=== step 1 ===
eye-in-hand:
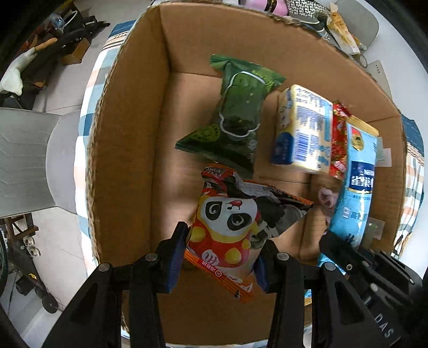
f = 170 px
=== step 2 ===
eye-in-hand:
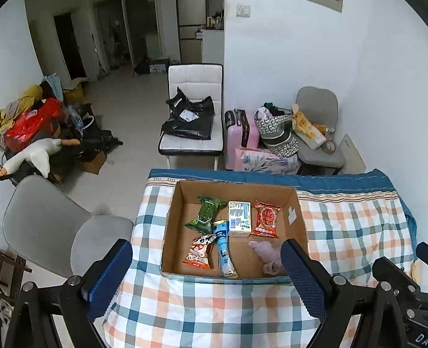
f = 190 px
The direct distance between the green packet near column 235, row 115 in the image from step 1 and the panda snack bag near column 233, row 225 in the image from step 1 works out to 3.4 inches.
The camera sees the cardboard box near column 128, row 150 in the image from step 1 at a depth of 4.0 inches.
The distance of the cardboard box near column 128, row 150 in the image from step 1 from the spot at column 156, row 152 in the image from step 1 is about 2.4 inches.
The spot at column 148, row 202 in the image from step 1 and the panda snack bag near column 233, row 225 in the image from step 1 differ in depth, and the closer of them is the panda snack bag near column 233, row 225 in the image from step 1.
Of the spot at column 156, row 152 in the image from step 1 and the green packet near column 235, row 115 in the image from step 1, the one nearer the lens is the green packet near column 235, row 115 in the image from step 1.
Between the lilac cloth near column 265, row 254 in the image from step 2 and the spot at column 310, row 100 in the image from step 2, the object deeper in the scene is the spot at column 310, row 100 in the image from step 2.
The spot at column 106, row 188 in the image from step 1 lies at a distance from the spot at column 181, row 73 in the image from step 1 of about 6.1 inches.
